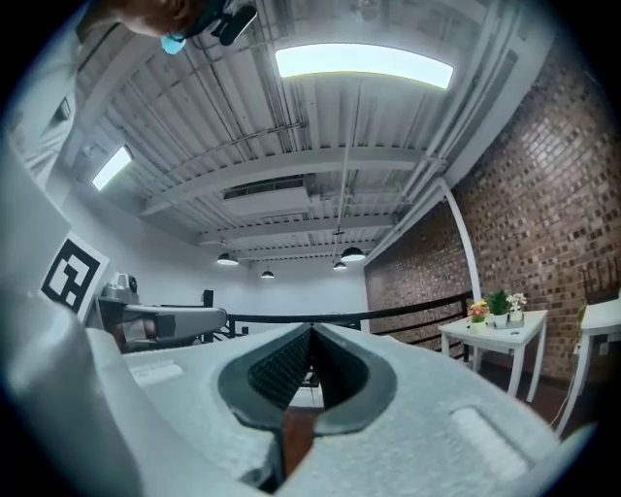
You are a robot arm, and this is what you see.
Q: what is distance of point [410, 198] to the camera
A: 7.1 feet.
Q: Quick one: depth of point [282, 286]?
A: 17.3 feet.
Q: Which sits further from the lens, point [354, 136] or point [183, 332]?
A: Point [354, 136].
Q: Report the point-to-point distance between point [410, 198] and point [183, 332].
A: 9.5 feet.
Q: Tell me how far it is between point [354, 136] and point [294, 193].
A: 3.8 feet.
Q: Find the depth of point [194, 293].
A: 11.8 feet.
Q: Length of the straight line joining point [208, 227] and point [194, 293]?
A: 6.6 feet.
Q: How far is point [294, 193] from me, looking through this camera?
A: 7.1 feet.
